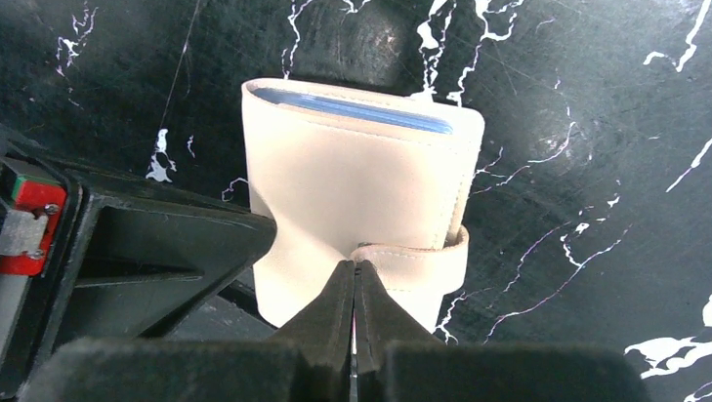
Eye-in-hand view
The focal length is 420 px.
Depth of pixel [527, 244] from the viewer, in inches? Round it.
6 in or so.
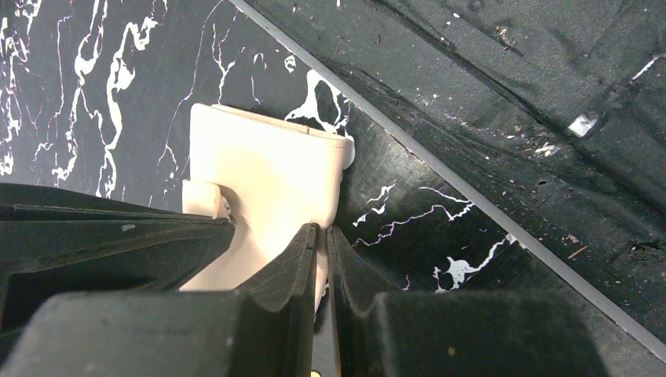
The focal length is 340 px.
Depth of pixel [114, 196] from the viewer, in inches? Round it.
10 in or so.
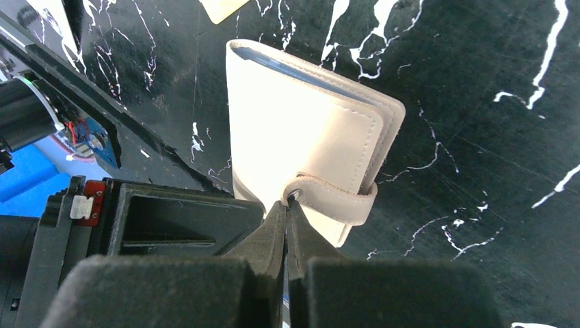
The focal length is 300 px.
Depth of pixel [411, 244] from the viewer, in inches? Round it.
6 in or so.
